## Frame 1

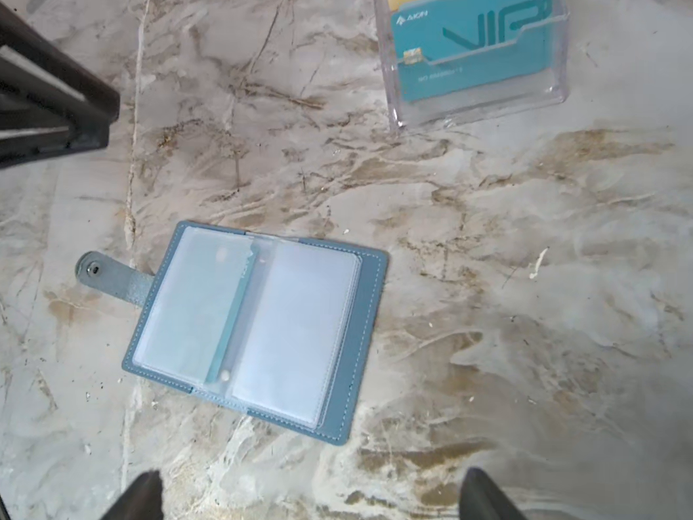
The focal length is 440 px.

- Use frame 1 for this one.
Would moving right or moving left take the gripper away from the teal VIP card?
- left
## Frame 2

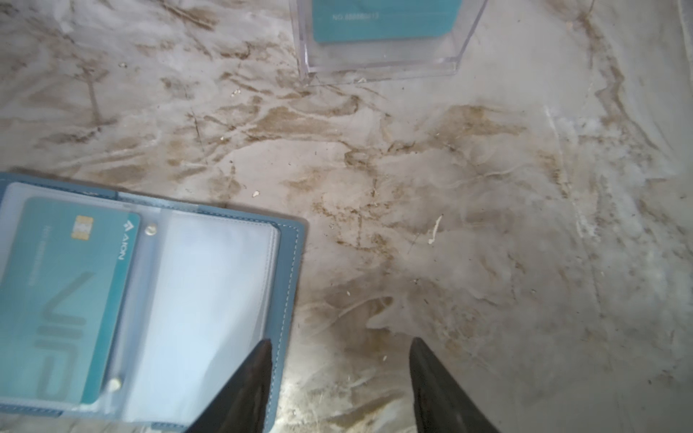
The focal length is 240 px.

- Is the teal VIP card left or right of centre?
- left
